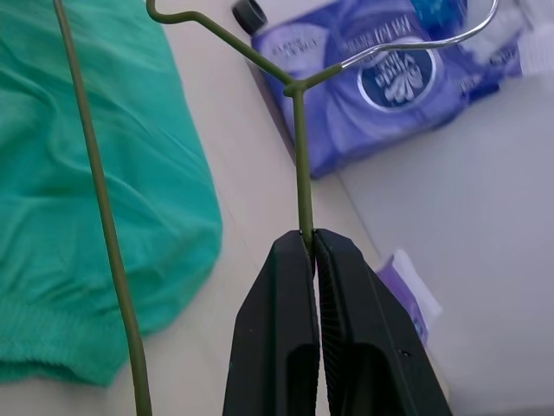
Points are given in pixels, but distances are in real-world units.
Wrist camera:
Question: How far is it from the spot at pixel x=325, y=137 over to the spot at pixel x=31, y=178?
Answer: They're about 394 mm apart.

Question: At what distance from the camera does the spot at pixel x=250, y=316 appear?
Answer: The spot at pixel x=250, y=316 sits about 67 mm away.

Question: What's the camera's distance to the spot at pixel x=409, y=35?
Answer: Roughly 507 mm from the viewpoint.

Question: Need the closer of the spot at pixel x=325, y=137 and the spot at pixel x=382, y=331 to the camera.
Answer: the spot at pixel x=382, y=331

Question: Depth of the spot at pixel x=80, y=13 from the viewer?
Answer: 266 mm from the camera.

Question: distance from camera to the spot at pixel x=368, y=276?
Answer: Roughly 74 mm from the viewpoint.

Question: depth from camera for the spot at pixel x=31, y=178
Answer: I'd estimate 178 mm.

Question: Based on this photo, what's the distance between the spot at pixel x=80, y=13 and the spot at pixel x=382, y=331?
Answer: Looks like 320 mm.

